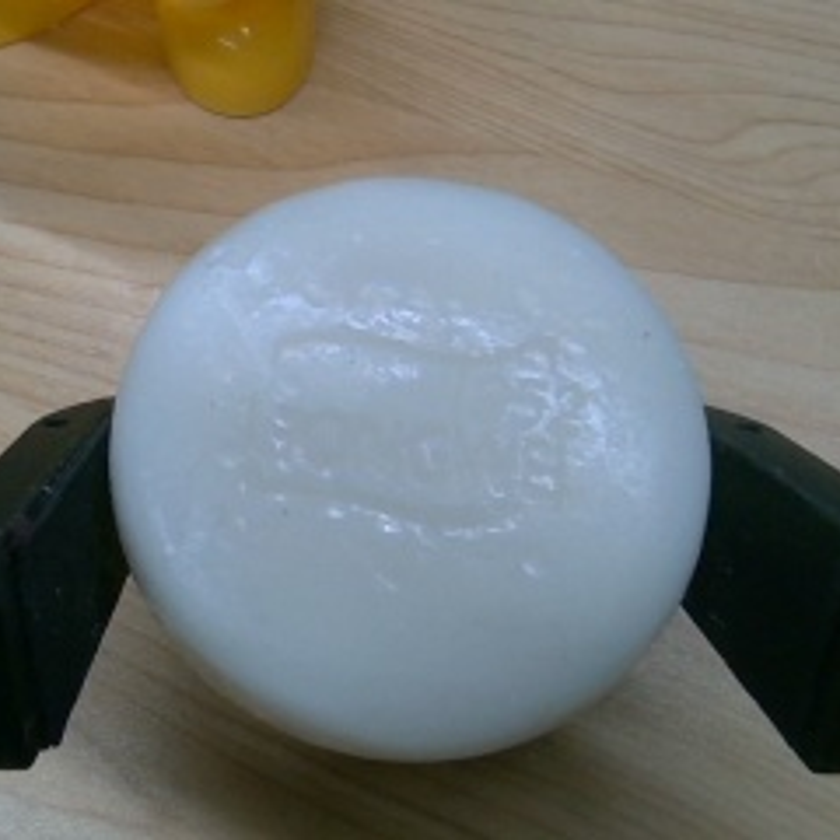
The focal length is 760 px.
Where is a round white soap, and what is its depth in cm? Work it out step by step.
Location: (414, 449)
Edge pixels: (113, 469), (708, 469)
Apparent size = 708 - 113 = 595 px
Physical size ~ 5.9 cm
Distance = focal length * physical size / apparent size = 760 * 5.9 / 595 = 7.5 cm
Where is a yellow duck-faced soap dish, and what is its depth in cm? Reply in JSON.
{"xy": [239, 43], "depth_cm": 14.4}
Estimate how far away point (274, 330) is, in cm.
7.6
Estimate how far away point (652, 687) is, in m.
0.115
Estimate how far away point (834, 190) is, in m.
0.147
